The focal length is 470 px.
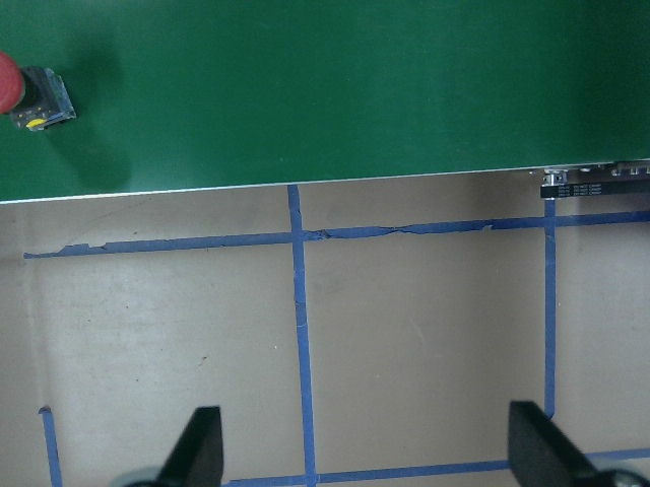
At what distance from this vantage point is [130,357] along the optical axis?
44.3 cm

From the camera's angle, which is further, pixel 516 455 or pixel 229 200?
pixel 229 200

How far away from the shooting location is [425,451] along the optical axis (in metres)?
0.465

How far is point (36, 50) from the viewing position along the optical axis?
34.7 centimetres

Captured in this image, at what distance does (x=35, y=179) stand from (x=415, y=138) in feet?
0.949

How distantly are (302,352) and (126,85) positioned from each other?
0.272m

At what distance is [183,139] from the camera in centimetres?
35.4

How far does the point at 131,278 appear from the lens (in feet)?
1.424

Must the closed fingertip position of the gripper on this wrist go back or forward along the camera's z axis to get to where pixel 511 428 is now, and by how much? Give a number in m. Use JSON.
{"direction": "back", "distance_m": 0.018}

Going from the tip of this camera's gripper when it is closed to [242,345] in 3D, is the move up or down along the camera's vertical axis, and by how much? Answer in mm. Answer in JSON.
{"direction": "down", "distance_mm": 38}

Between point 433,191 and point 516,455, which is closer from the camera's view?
point 516,455

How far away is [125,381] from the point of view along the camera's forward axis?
446mm

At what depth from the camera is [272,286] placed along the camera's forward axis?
44.0 centimetres

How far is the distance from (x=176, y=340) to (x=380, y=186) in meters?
0.238

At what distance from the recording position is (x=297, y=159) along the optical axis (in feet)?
1.169

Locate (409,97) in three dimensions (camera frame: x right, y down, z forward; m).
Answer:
(0.062, -0.109, 0.354)

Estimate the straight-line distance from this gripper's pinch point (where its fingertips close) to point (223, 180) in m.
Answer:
0.241

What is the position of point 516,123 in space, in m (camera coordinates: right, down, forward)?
(0.143, -0.091, 0.358)

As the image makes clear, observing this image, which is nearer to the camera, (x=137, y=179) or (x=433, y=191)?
(x=137, y=179)

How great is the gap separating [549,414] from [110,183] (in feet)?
1.484

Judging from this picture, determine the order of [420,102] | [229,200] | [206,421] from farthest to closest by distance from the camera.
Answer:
1. [229,200]
2. [420,102]
3. [206,421]

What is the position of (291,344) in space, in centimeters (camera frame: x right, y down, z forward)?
(-3.3, 9.6, 44.7)

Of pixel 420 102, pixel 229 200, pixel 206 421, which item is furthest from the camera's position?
pixel 229 200

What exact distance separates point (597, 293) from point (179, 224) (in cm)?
39.9

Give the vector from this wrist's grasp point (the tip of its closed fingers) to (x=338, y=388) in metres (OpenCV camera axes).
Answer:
(-0.001, 0.081, 0.294)

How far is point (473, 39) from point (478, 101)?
0.046 m

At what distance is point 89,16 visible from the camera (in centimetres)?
34.4
